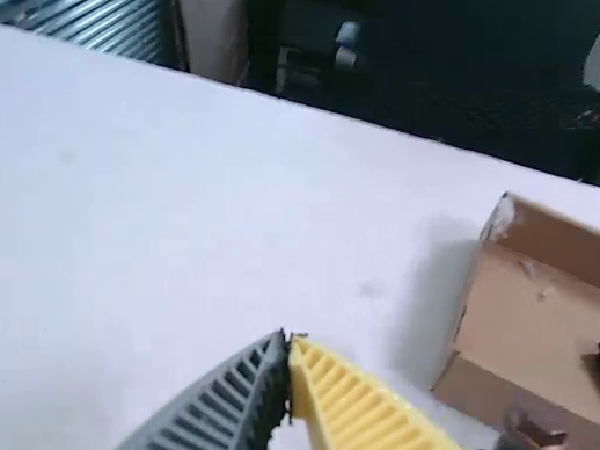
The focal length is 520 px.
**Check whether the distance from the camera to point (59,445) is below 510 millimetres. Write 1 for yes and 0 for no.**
1

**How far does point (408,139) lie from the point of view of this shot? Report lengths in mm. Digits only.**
447

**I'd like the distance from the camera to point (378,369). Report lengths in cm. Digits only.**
28.0

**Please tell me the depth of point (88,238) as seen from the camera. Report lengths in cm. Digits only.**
31.1

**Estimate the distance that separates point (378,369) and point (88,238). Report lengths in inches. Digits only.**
7.2

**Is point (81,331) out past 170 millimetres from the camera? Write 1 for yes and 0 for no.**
1

